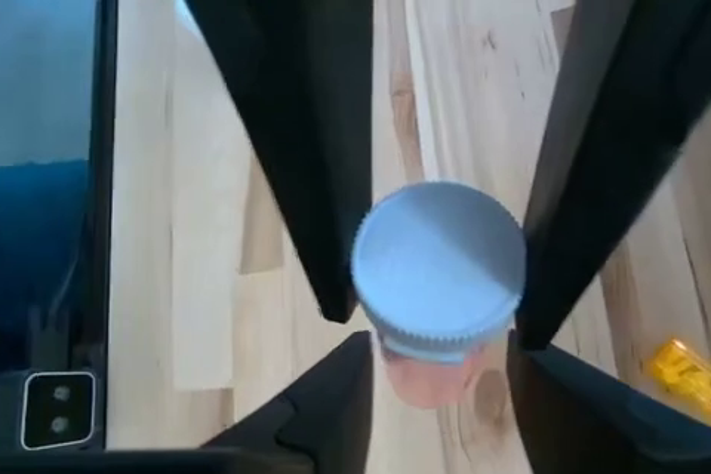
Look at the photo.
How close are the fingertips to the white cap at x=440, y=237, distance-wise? Around 1.6 inches to the white cap at x=440, y=237.
